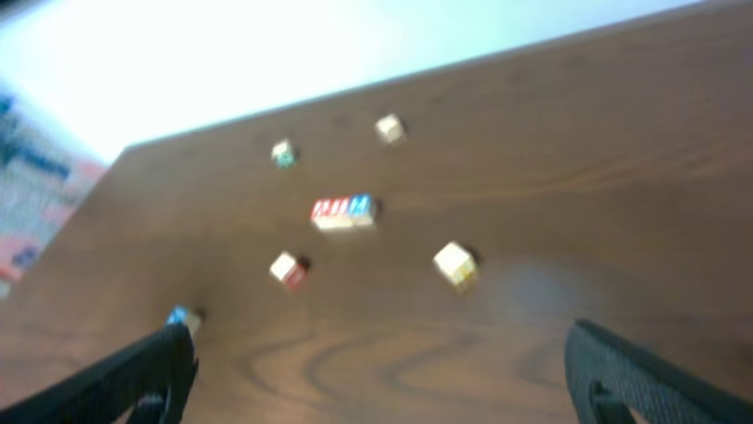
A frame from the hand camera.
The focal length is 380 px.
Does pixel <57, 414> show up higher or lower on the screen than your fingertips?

lower

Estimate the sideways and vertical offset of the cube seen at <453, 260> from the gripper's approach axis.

right by 87 mm; down by 155 mm

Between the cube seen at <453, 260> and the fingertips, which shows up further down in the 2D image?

the fingertips

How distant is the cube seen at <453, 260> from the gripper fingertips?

341 mm

